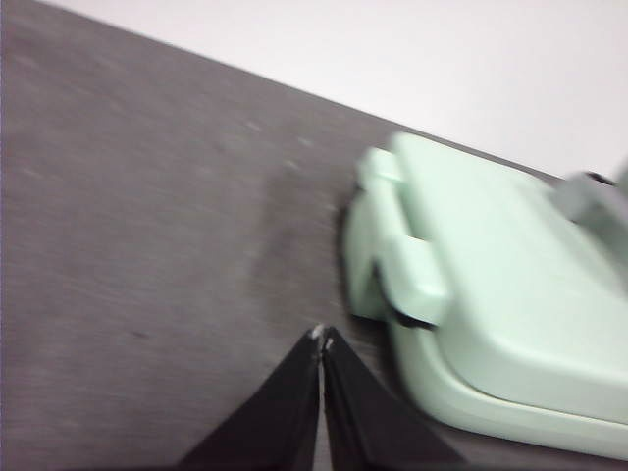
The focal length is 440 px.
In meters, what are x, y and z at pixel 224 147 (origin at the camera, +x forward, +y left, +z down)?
(0.440, 0.096, -0.087)

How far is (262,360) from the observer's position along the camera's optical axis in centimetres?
25.4

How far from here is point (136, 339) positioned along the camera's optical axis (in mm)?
236

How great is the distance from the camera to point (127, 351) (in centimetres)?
22.7

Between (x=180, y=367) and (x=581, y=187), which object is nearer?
(x=180, y=367)

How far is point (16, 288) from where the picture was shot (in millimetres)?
233

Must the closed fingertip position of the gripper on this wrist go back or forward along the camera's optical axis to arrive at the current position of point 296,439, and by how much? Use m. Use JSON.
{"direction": "back", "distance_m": 0.042}

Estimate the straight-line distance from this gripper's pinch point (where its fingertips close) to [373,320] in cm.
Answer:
19.7

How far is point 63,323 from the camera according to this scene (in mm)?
227

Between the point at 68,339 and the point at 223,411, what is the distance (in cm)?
8.5

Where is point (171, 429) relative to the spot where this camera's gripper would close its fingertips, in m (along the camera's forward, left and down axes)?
(0.082, 0.070, 0.059)

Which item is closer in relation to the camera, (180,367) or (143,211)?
(180,367)

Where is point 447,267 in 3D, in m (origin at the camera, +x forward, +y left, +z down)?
(0.243, -0.069, 0.017)

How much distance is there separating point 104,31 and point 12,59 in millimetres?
171

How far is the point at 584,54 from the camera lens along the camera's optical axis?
0.686 meters

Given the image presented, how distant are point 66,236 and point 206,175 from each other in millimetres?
138

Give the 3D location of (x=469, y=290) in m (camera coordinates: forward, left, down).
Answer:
(0.227, -0.075, 0.028)

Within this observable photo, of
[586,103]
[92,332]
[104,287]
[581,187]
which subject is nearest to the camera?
[92,332]

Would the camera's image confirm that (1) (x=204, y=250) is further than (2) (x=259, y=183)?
No

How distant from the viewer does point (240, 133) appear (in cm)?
47.9

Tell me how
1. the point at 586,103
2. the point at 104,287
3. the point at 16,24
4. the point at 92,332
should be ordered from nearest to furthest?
the point at 92,332 < the point at 104,287 < the point at 16,24 < the point at 586,103

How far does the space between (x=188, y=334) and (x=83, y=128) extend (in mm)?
229

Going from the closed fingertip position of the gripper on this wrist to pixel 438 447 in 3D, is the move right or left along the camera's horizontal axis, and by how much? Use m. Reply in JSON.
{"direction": "right", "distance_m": 0.017}

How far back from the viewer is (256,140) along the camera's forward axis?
479 mm

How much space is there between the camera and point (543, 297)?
244 mm

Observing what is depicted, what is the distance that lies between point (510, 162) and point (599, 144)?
0.512ft

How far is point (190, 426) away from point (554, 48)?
0.729 meters
